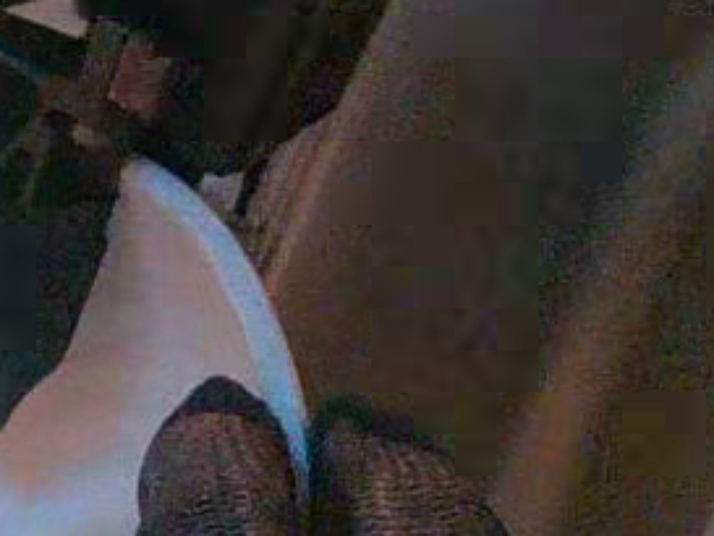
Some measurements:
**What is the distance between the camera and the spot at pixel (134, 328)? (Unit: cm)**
Roughly 14.3 cm.

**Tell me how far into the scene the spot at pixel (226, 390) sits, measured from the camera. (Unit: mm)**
Roughly 99 mm from the viewpoint.

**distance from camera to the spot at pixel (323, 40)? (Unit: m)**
Roughly 0.124 m from the viewpoint.

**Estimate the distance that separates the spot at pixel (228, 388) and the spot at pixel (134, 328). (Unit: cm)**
About 4.6 cm apart.

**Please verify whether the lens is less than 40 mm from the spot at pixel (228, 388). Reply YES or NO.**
NO

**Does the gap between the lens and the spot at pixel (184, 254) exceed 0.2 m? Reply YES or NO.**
NO

